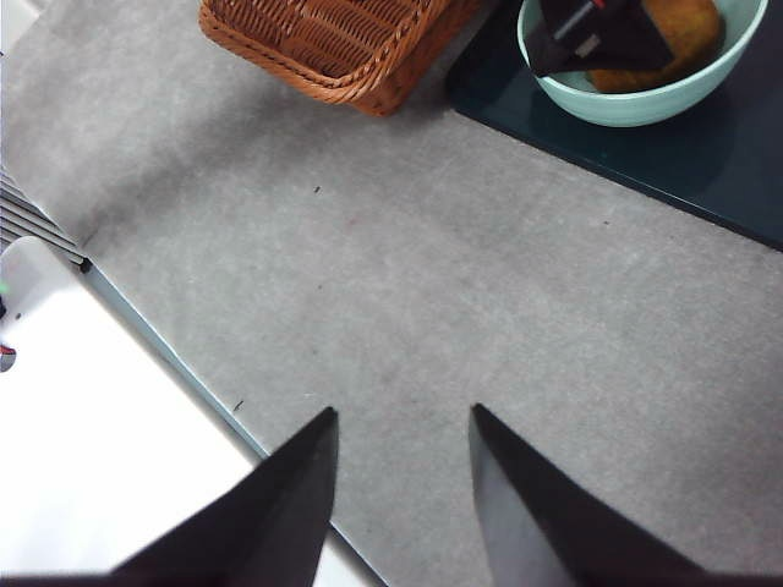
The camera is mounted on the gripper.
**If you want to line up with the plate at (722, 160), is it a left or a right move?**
Right, that's it.

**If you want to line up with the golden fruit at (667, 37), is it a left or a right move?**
Right, that's it.

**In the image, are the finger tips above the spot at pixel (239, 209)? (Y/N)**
N.

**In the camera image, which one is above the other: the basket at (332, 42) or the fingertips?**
The basket at (332, 42) appears above the fingertips in the camera image.

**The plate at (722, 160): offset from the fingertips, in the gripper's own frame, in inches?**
You'd move 6.8 inches to the right, 1.2 inches up and 7.9 inches forward.

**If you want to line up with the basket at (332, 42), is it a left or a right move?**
Left, that's it.

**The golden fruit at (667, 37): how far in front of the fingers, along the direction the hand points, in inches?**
Looks like 8.0 inches.

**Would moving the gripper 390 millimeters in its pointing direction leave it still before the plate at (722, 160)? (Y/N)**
N.

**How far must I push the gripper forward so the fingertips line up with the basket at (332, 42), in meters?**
0.366 meters or so.

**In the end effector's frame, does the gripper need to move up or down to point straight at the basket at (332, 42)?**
Move the gripper up.

